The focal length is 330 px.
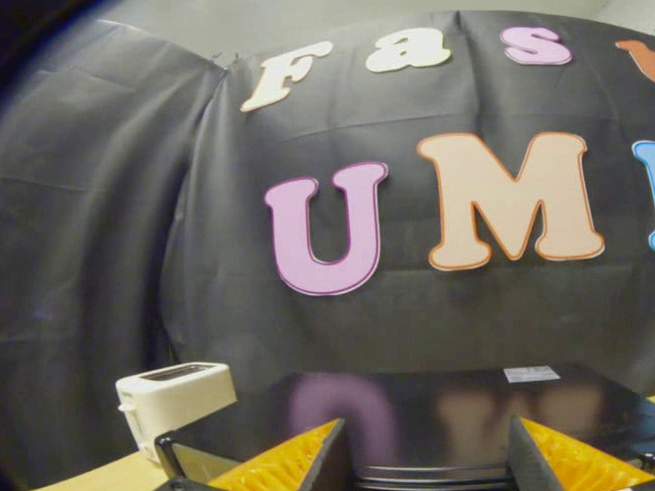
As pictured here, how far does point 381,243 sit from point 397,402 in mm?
433

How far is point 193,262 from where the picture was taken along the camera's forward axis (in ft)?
2.721

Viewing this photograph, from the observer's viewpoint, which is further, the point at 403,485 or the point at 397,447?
the point at 397,447

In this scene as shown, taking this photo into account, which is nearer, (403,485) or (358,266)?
(403,485)

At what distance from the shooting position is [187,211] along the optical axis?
2.879ft

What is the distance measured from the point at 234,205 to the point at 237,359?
1.391 feet

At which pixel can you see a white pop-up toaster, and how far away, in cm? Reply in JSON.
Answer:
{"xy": [172, 397], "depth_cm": 38.9}

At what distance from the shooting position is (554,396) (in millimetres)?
166

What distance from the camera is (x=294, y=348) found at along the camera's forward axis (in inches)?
26.24

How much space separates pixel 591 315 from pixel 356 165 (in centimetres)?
58.7

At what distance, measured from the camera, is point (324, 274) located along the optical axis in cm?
65.9

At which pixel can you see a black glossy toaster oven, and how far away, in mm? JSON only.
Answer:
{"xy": [445, 408], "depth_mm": 186}

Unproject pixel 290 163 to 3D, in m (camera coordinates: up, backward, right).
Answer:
(0.225, -0.764, -0.099)

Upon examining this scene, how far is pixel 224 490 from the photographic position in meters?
0.069

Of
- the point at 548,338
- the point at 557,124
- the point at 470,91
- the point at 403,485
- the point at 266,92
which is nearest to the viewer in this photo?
the point at 403,485

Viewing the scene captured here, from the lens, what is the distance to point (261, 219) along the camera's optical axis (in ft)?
2.493

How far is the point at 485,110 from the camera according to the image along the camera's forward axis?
593 millimetres

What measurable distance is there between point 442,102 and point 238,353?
0.801 m

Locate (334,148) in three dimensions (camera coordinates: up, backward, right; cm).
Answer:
(25.3, -72.0, 0.2)
